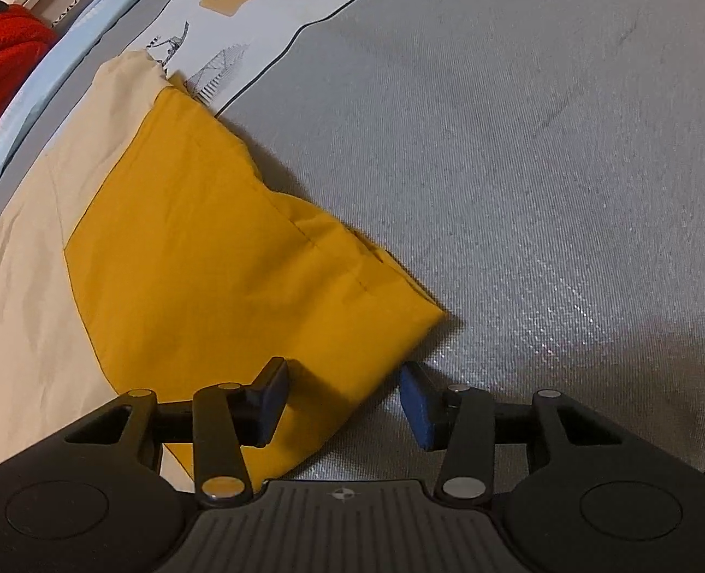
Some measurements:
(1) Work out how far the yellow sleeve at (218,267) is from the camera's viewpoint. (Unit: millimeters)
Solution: roughly 175 mm
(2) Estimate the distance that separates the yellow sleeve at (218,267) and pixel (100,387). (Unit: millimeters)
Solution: roughly 114 mm
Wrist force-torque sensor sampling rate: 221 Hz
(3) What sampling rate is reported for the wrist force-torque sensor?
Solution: 221 Hz
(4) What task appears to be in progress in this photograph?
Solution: The gripper appears to be positioned to handle or fold a piece of fabric.
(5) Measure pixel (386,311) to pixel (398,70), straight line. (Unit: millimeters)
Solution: roughly 157 mm
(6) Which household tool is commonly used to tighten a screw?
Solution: A screwdriver
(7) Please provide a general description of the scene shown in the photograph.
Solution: A garment or cloth with mustard-yellow and beige sections lies on a grey fabric surface. The two dark jaws of a gripper extend into view from the bottom edge. Part of a red item and a pale material with dark printed markings are visible toward the upper left.
